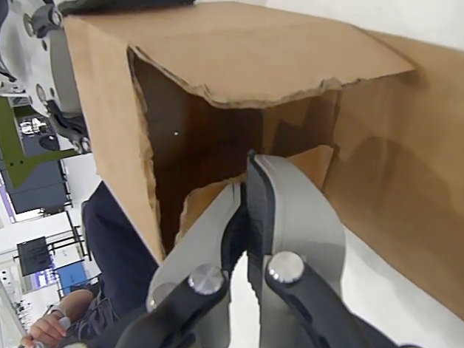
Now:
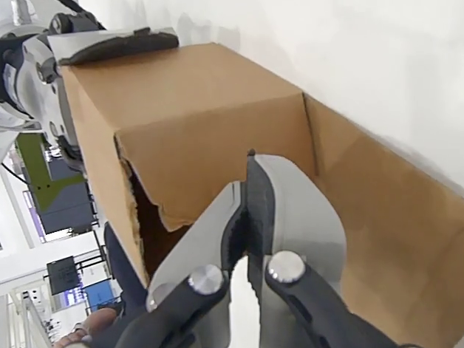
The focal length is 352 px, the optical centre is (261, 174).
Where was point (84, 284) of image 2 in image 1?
[56, 265]
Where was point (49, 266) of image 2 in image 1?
[19, 246]
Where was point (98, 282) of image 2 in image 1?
[71, 264]
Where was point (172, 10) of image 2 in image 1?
out of view
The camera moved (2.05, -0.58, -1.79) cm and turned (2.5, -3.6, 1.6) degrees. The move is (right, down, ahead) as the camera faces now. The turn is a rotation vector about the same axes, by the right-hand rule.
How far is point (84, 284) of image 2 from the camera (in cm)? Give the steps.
Match in image 1: (56, 265)
Lens distortion: small
Without the rotation = (56, 265) rotated by (-2.5, 3.6, -1.6) degrees = (85, 284)
Shift in x = 85 - 84 = 1 px, too small to triangulate
Depth ≈ 512.6 cm
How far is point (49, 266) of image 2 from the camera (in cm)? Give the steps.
Match in image 1: (19, 246)
Lens distortion: too large to triangulate
Depth ≈ 505.5 cm
